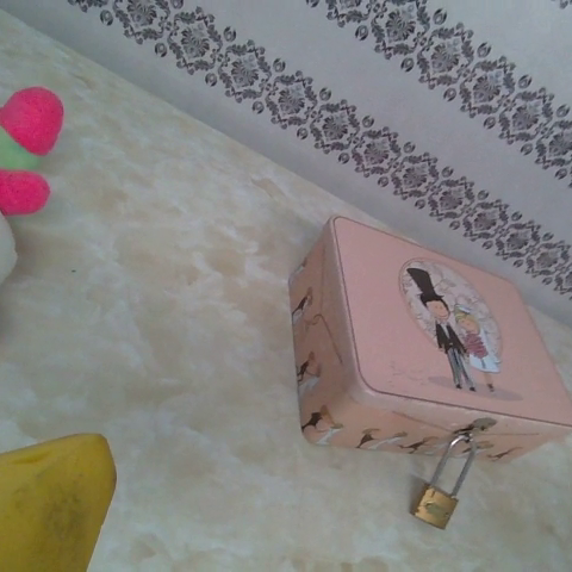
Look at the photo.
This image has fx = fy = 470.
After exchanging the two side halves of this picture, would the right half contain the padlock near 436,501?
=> no
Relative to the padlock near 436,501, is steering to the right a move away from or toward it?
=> toward
